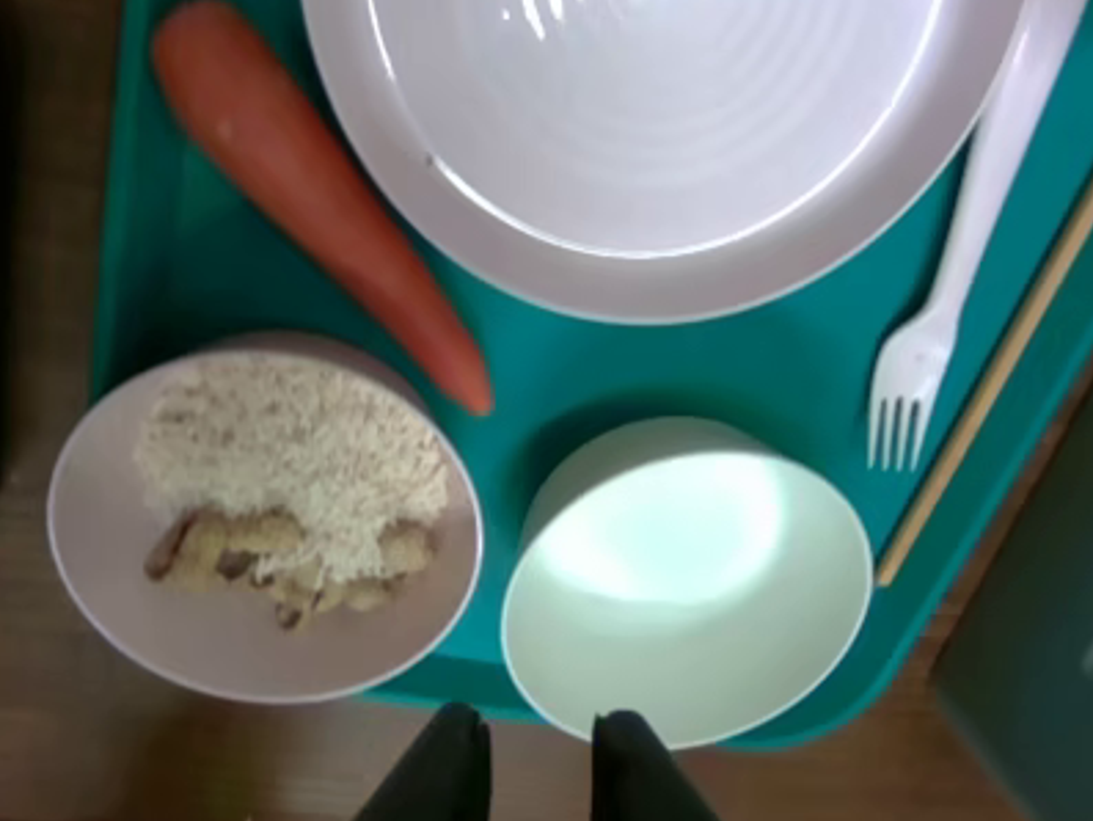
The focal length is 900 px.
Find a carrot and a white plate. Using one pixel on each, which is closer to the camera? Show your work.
Carrot: at (249, 119), depth ≈ 21.7 cm
White plate: at (659, 108), depth ≈ 25.2 cm
Depths: 21.7 < 25.2
Closer to the camera: carrot
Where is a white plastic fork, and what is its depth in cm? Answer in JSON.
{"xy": [920, 343], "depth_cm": 29.3}
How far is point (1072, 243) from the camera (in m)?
0.285
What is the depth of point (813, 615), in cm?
31.0
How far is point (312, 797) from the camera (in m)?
0.374
